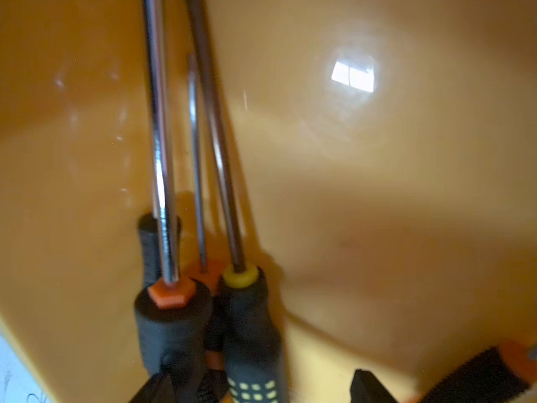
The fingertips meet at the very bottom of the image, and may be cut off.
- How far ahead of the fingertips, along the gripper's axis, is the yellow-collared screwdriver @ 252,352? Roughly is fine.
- 14 millimetres
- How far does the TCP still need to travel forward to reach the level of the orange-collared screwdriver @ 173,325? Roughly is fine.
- 5 millimetres
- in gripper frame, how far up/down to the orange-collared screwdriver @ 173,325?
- 21 millimetres up
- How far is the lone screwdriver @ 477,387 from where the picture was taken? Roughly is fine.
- 97 millimetres
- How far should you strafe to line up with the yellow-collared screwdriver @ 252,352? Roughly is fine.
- 4 millimetres to the left
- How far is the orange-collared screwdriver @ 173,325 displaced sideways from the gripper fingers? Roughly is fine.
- 28 millimetres to the left
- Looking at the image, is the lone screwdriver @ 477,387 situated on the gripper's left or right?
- right
